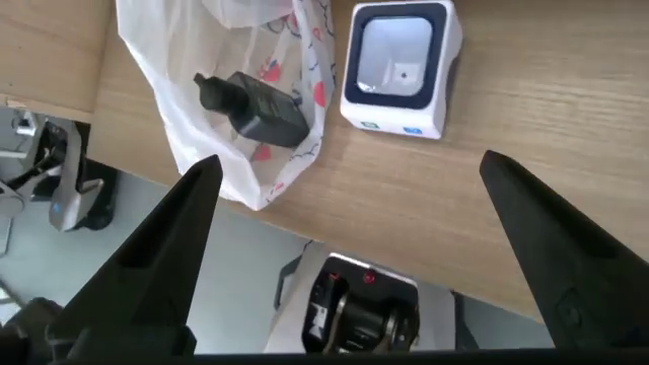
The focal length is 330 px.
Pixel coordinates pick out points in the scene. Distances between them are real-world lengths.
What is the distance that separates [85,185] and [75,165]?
0.10m

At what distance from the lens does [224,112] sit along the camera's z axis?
0.31 m

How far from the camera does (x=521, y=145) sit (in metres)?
0.30

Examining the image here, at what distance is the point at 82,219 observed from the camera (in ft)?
5.42

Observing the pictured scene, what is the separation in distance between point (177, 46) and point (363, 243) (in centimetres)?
33.3

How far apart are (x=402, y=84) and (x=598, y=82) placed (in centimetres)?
16.1

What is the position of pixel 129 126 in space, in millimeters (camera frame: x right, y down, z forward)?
(-333, -94, 565)

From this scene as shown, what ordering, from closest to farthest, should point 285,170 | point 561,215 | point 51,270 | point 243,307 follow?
1. point 561,215
2. point 285,170
3. point 243,307
4. point 51,270

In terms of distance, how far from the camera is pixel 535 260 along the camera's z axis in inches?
3.76

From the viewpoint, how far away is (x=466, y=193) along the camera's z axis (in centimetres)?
31.7

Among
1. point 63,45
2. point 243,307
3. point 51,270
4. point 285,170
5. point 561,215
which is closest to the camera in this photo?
point 561,215

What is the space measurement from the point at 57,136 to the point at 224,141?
183.4 centimetres

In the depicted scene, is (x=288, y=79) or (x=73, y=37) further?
(x=73, y=37)

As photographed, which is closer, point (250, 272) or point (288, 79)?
point (288, 79)

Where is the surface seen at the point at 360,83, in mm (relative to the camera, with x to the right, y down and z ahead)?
(34, -92, 312)

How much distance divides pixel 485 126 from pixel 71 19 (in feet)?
2.29

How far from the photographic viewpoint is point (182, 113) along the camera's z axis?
0.35 meters

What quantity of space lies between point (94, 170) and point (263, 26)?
160.7 cm

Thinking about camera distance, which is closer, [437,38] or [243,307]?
[437,38]

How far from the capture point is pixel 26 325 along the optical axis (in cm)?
49.8

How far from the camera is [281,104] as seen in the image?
368 mm

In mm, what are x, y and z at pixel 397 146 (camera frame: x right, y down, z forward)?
(77, -37, 350)

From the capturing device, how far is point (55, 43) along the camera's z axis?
1.899 feet
